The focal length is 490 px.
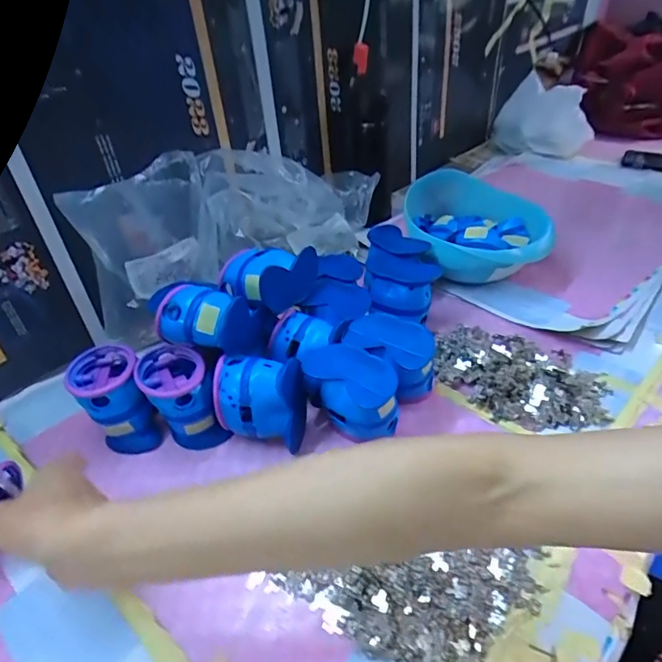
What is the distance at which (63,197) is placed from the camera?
52.2 centimetres

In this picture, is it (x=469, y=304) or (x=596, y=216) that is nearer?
(x=469, y=304)

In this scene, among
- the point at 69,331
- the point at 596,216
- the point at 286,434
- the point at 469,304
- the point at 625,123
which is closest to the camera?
the point at 286,434

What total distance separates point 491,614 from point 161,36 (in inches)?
25.42

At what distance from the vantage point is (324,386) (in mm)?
476

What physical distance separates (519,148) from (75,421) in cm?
104.0

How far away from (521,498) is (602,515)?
3.8cm

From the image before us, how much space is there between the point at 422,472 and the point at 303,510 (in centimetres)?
7.4

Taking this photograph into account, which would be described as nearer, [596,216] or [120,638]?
[120,638]

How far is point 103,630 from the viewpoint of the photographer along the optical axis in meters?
0.370

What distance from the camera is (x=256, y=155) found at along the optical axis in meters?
0.676

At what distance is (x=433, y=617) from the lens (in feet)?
1.183

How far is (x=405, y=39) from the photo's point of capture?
839mm

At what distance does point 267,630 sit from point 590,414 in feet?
1.221

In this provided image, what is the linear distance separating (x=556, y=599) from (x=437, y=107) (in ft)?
3.017

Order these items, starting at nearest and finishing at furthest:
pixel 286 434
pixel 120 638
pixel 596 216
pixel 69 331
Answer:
pixel 120 638, pixel 286 434, pixel 69 331, pixel 596 216

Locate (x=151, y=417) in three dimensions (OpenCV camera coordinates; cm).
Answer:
(-18.5, 9.0, 50.6)

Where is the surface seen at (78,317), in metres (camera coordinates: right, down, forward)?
(-0.316, -0.017, 0.614)

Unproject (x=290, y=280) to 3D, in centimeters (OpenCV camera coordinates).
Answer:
(-4.5, -5.6, 54.4)

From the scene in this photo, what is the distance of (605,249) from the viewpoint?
3.427 ft

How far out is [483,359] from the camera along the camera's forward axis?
0.562 m

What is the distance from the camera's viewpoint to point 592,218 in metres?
0.997

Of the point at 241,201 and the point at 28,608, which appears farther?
the point at 241,201
